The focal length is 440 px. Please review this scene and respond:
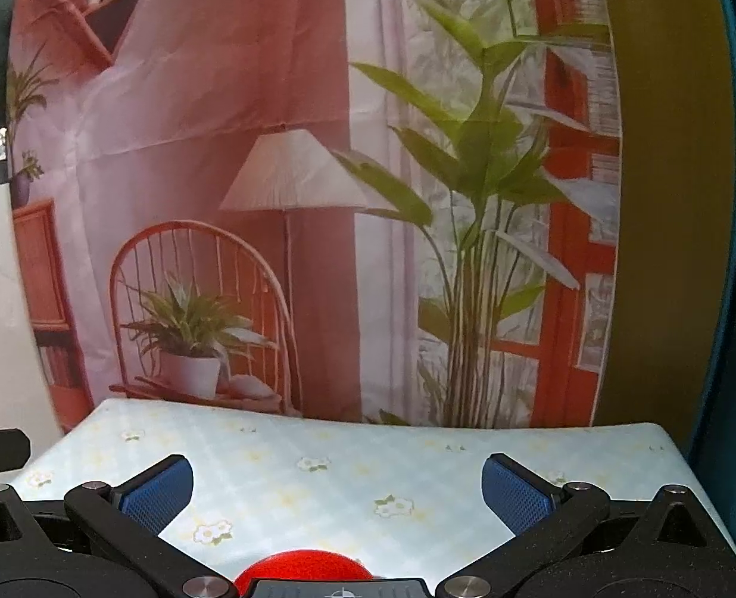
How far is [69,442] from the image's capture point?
1.917 ft

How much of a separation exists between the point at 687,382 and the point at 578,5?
611 mm

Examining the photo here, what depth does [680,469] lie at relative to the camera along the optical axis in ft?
1.545

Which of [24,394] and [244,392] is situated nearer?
[244,392]

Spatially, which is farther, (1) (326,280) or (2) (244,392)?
(2) (244,392)

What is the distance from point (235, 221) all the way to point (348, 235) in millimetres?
192

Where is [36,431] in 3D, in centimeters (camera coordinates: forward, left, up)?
(96.7, 94.1, -35.0)

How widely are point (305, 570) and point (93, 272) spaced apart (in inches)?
30.27

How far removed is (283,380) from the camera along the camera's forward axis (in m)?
0.761

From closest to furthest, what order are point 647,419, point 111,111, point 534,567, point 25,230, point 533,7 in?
point 534,567 → point 533,7 → point 647,419 → point 111,111 → point 25,230

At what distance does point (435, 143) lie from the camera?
0.600 metres

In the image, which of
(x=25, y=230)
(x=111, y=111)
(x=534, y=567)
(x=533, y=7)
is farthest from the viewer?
(x=25, y=230)

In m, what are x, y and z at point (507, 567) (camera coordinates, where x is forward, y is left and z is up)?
(0.058, -0.023, -0.041)

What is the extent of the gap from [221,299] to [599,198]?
0.627 metres

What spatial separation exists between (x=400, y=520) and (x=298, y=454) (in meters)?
0.189

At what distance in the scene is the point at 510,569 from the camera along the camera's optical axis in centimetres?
5.7

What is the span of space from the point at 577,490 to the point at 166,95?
80.8 cm

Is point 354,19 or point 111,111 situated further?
point 111,111

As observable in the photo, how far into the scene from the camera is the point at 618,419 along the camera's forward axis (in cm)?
63.3

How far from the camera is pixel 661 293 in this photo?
1.885ft

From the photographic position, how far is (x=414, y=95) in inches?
23.13

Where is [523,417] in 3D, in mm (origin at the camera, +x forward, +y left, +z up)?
(662, -250, -182)

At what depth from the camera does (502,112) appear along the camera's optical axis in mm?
567
